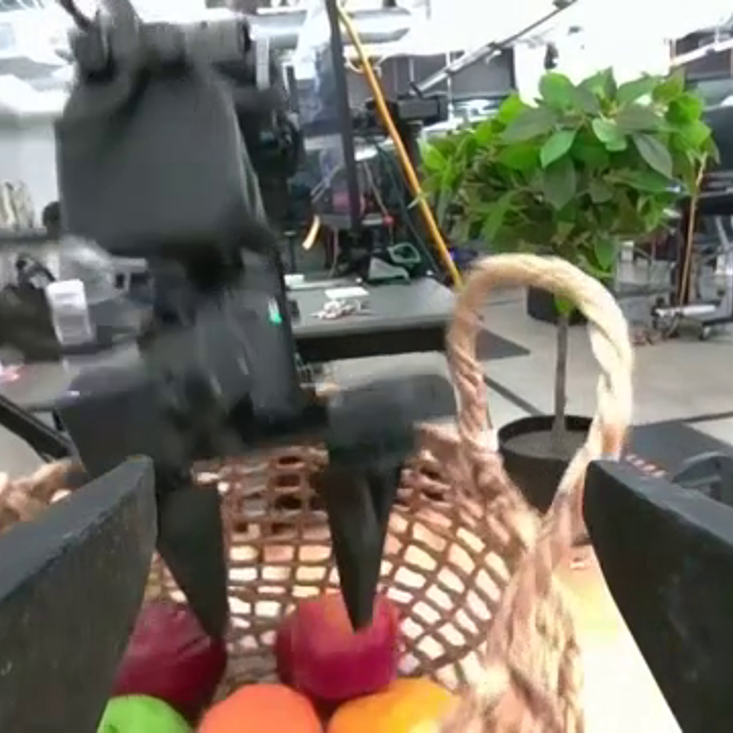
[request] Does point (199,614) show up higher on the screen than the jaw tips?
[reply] No.
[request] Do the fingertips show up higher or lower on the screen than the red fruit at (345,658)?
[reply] Higher.
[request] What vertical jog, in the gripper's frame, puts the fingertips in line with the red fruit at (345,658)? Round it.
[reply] Down: 10 inches.
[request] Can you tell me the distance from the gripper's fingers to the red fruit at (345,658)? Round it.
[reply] 13 inches.
